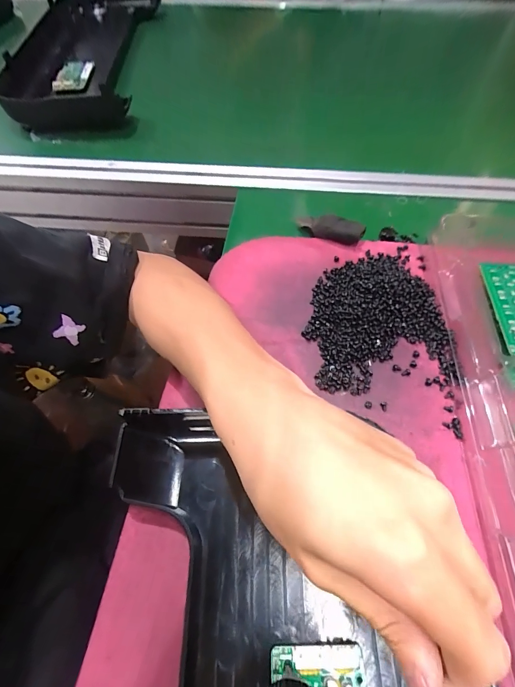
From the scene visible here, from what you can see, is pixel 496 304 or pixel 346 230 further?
pixel 346 230

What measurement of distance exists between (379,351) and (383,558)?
17.9 centimetres

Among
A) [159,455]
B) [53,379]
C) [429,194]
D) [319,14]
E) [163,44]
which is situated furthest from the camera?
[163,44]

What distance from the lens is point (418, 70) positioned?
24.35 inches

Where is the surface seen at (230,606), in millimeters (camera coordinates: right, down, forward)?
(-15, 150, 184)

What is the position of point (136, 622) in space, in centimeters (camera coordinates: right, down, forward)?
(-6.7, 15.7, 18.4)

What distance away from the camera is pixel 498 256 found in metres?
0.297

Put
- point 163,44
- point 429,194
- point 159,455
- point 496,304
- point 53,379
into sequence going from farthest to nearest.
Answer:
point 163,44
point 429,194
point 53,379
point 496,304
point 159,455

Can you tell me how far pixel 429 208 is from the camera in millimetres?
358

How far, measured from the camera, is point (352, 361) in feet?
0.841

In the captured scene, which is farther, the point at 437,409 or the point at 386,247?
the point at 386,247

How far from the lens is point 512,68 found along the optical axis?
0.680 meters

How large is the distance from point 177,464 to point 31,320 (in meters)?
0.150

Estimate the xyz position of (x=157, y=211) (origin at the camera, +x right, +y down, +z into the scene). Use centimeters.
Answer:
(-13.5, -17.9, 45.6)

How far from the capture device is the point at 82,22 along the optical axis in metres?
0.716

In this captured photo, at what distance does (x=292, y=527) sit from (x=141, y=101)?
1.269 m

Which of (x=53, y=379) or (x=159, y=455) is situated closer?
(x=159, y=455)

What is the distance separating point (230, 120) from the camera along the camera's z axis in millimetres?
865

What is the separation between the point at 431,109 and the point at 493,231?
0.589 m

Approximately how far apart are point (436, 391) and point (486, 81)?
83.3 cm

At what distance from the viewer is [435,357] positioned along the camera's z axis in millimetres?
257

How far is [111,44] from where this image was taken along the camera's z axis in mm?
694

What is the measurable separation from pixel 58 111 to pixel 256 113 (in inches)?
18.97
